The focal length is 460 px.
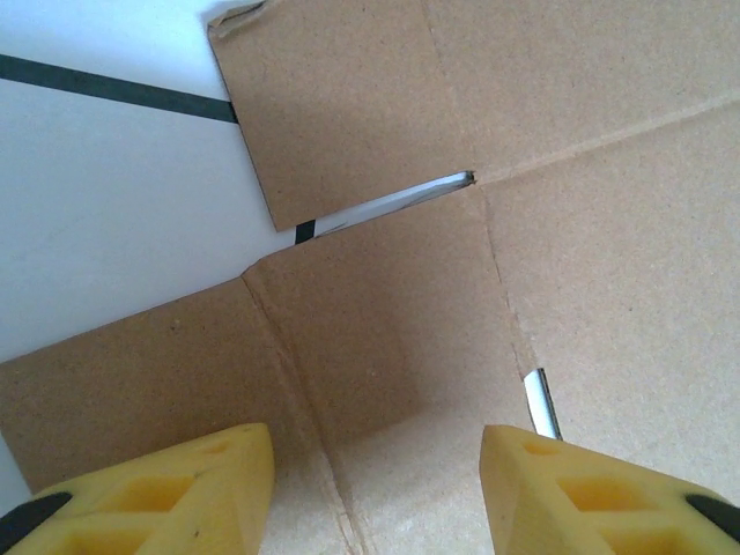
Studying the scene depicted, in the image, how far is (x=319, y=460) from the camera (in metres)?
0.100

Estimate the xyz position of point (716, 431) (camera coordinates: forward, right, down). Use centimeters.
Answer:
(14.4, 11.1, 4.8)

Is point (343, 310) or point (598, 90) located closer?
point (343, 310)

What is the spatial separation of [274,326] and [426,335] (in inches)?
1.38

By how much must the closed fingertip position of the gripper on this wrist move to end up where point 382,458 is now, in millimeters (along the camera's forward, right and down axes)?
(11, 2, 7)

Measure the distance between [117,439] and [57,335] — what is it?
0.022 meters

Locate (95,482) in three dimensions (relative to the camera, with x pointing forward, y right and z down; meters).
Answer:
(0.067, -0.041, 0.030)

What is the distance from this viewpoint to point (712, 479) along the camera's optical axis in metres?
0.144

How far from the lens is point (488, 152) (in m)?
0.110

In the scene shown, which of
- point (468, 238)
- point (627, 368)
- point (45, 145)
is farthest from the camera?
point (627, 368)

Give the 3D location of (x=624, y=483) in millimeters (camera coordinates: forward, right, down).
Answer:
(69, 39, 31)

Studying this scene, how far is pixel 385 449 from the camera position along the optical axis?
0.345 feet

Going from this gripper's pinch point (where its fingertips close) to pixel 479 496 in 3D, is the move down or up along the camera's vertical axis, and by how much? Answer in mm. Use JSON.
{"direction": "down", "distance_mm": 21}

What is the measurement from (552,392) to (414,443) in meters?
0.041

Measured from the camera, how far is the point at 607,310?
0.411ft

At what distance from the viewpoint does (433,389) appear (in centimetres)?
10.8

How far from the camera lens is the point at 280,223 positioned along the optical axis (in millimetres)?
94

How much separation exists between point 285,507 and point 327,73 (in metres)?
0.093

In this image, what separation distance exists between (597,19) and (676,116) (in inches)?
1.47

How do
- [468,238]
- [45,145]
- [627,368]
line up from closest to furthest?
[45,145]
[468,238]
[627,368]

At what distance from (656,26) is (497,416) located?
0.380 feet

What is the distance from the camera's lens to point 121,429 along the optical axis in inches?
3.40

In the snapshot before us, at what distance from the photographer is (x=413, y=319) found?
0.105 metres

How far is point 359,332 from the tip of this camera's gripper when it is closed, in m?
0.024

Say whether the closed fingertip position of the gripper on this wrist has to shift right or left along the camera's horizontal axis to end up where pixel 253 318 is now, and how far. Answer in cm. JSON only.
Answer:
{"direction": "left", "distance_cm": 2.5}

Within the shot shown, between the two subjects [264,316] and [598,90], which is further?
[598,90]

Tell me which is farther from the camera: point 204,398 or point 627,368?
point 627,368
